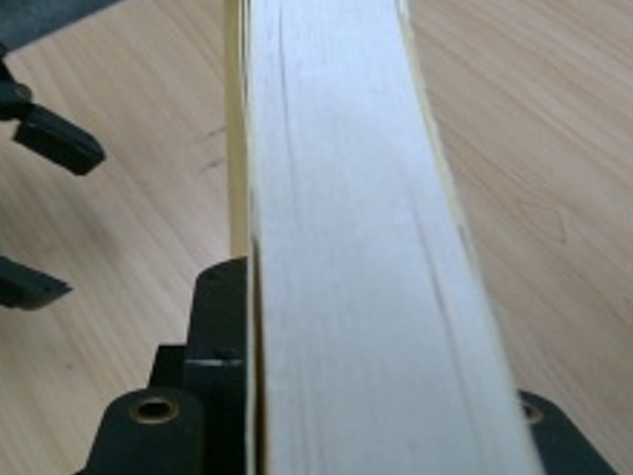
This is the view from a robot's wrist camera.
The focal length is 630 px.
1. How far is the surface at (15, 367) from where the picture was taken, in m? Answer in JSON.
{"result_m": 0.281}
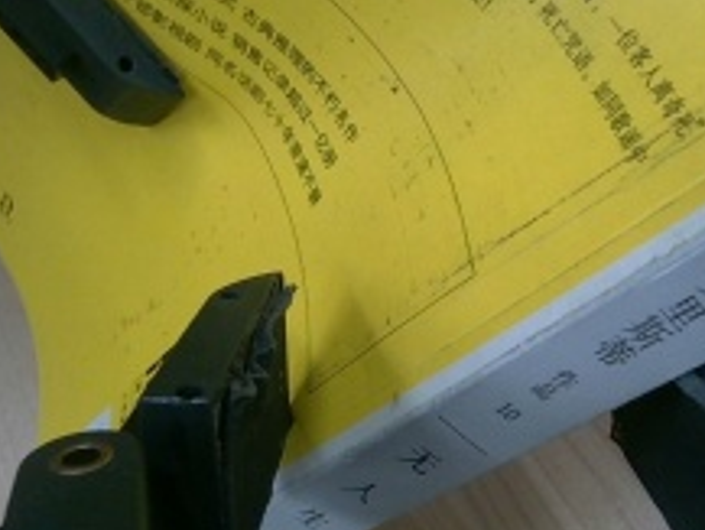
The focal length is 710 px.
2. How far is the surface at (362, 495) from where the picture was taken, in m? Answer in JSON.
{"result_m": 0.108}
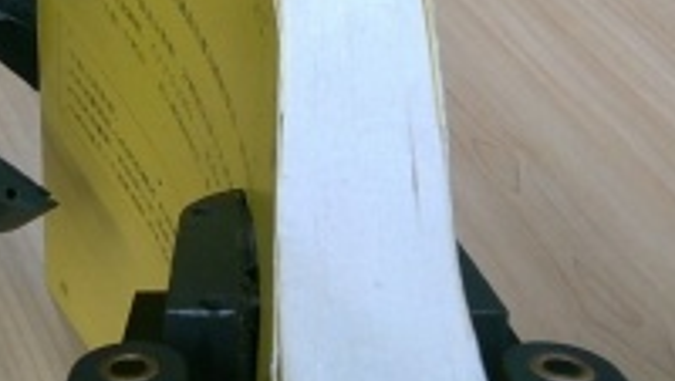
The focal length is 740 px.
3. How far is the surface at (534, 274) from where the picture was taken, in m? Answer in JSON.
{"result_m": 0.320}
